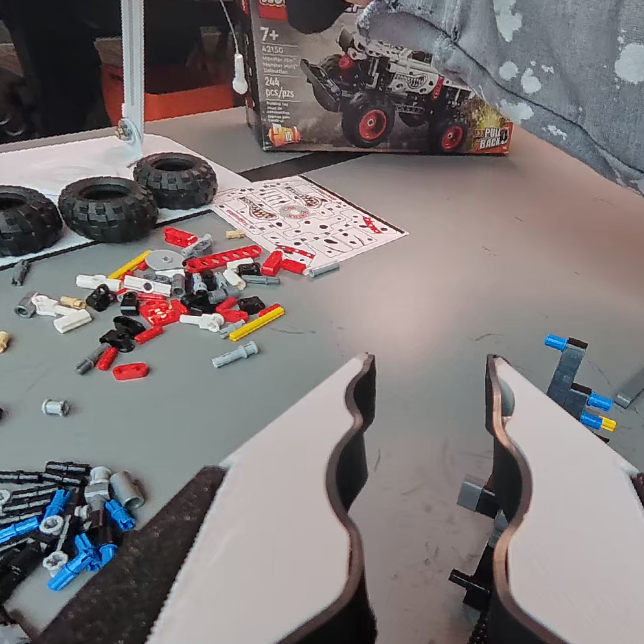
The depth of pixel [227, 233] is 418 mm.
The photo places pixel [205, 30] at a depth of 2365 mm.
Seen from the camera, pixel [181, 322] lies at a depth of 332 mm.
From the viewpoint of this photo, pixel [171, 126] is 609 mm away.
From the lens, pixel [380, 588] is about 187 mm away.
